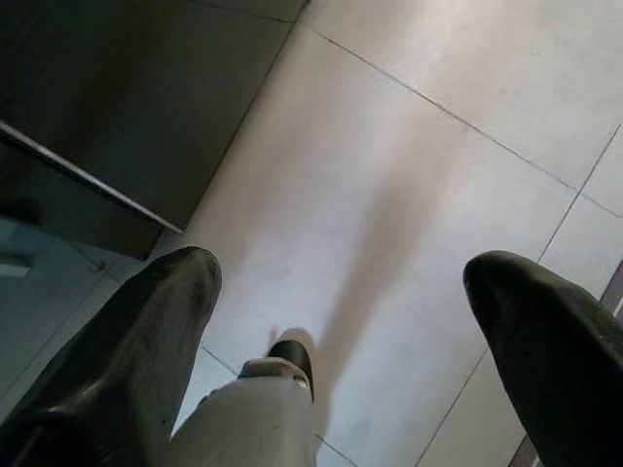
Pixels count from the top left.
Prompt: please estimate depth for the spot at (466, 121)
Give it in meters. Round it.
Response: about 0.66 meters

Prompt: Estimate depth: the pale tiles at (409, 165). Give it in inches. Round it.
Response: about 26 inches

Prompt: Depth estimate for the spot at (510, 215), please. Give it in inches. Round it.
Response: about 25 inches

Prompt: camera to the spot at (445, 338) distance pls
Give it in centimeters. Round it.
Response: about 62 centimeters

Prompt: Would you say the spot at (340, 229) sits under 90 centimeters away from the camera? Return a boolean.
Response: true

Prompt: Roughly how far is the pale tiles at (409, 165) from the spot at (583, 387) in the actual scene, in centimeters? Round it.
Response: about 62 centimeters

